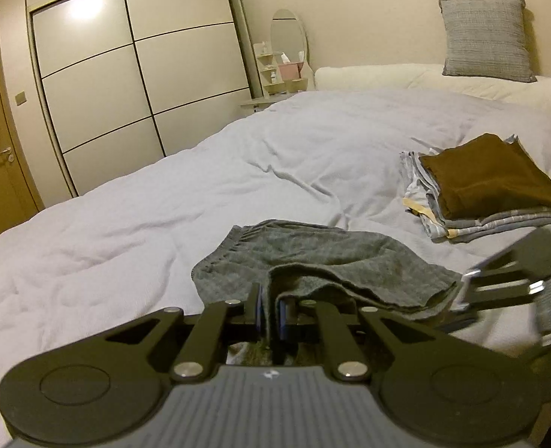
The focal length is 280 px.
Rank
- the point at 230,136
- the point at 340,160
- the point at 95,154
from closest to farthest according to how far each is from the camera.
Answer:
the point at 340,160 < the point at 230,136 < the point at 95,154

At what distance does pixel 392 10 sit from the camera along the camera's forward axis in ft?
3.58

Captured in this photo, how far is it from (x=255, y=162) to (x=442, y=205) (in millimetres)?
534

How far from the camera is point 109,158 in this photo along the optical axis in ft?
5.85

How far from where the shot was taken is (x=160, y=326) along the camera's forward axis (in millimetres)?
77

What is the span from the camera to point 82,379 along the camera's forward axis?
1.85 inches

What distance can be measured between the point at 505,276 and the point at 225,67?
8.236 feet

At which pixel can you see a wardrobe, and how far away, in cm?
(133, 83), 171.1 cm

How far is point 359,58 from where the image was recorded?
4.811ft

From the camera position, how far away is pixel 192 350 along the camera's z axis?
0.07 m

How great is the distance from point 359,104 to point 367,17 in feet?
2.96

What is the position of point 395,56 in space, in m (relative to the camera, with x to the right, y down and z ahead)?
(0.677, -0.944, 1.249)

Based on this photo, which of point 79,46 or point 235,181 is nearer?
point 235,181

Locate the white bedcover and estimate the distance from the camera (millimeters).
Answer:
(126, 222), 616 millimeters

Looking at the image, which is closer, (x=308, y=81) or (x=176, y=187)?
(x=176, y=187)

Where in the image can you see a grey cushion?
(486,38)

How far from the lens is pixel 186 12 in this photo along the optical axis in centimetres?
170.7

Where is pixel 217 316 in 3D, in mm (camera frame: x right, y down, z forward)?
(-20, 31, 88)

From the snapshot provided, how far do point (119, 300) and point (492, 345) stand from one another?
1.641 feet

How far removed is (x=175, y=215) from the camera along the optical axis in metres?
0.60
